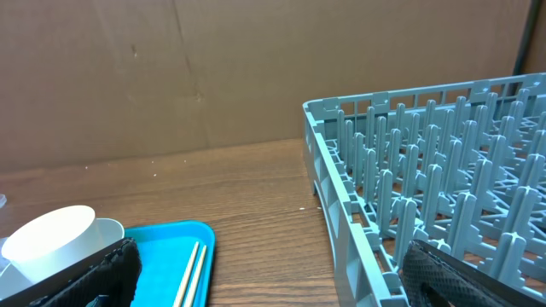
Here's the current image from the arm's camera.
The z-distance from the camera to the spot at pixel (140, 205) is 46.5 centimeters.
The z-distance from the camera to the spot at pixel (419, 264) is 8.5 centimeters.
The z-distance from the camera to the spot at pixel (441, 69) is 56.9 centimeters.
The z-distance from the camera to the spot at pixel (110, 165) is 62.5 centimeters.
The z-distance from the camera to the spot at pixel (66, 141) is 62.0 centimeters.
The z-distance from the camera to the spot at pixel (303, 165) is 51.7 centimeters.
